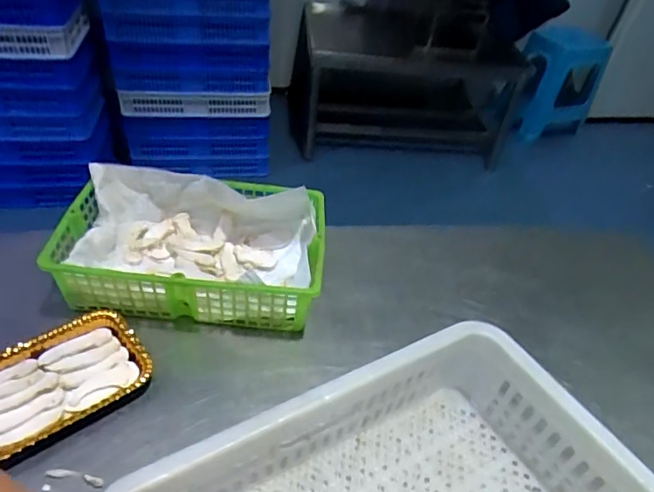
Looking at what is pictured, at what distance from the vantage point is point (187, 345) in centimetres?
58.2

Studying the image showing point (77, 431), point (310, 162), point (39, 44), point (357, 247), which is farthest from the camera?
point (310, 162)

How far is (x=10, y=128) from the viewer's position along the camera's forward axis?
1.597m

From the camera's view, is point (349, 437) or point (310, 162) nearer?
point (349, 437)

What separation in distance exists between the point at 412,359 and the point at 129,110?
1.609 meters

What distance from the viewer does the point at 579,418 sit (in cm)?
45.1

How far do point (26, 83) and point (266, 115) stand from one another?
2.557ft

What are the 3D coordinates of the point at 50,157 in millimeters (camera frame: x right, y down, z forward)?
(-942, -299, 1663)

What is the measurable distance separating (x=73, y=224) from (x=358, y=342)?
14.93 inches

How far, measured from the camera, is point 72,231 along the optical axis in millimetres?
606

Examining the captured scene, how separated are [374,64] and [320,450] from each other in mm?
1676

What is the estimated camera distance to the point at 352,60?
6.132 ft

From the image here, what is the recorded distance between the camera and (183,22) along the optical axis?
5.005 ft

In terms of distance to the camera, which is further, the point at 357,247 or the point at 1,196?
the point at 1,196

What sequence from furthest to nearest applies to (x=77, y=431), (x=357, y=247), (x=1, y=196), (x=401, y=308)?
1. (x=1, y=196)
2. (x=357, y=247)
3. (x=401, y=308)
4. (x=77, y=431)

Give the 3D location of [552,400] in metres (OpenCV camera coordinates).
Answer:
(0.209, 0.144, 0.471)

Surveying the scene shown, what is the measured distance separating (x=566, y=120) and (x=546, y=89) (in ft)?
0.852

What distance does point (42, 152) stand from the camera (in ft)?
5.410

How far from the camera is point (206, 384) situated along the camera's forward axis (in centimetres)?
55.0

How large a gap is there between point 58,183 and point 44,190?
7.4 centimetres

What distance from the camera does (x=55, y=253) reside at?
56.6 centimetres

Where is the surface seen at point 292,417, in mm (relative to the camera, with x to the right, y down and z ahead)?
(-29, 145, 420)

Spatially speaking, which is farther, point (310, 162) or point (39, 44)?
point (310, 162)
